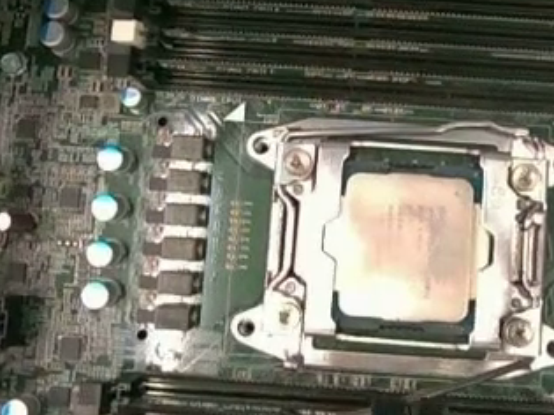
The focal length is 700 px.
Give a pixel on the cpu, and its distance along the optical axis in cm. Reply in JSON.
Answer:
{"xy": [405, 245], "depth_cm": 20.5}

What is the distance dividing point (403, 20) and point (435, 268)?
0.255 feet

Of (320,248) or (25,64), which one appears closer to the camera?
(320,248)

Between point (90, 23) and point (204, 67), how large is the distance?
1.61 inches

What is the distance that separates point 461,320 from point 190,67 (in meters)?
0.114

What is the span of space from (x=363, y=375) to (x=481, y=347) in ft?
0.119

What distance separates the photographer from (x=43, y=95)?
23.0 centimetres

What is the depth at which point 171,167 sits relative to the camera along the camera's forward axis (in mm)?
221

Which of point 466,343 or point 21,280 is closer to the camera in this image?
point 466,343

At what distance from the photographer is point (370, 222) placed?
0.208m

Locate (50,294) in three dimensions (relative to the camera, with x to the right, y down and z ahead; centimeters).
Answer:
(-6.9, 2.6, 22.7)

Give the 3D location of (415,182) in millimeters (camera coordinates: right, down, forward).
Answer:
(42, -8, 206)

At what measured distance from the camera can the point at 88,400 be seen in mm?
205

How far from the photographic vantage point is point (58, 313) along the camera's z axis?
22.6cm

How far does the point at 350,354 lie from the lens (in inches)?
8.35

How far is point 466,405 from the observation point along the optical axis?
20.6 cm

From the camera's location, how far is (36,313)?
0.227 meters
